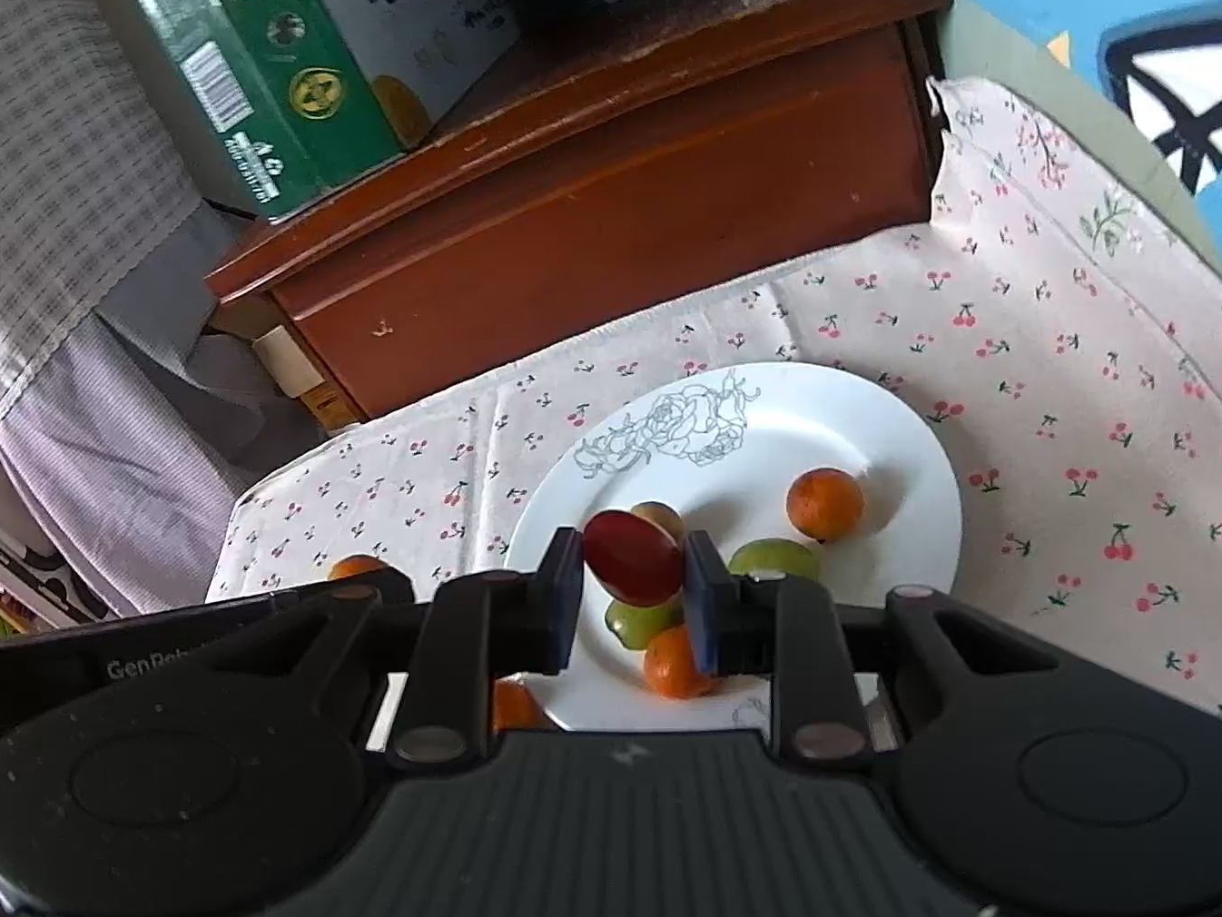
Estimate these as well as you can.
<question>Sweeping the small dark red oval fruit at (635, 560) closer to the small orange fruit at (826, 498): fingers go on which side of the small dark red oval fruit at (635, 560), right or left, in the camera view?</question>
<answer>left</answer>
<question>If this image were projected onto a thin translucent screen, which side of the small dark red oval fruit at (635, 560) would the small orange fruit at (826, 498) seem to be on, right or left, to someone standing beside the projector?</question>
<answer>right</answer>
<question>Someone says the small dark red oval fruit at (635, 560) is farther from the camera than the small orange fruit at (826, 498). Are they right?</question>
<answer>no</answer>
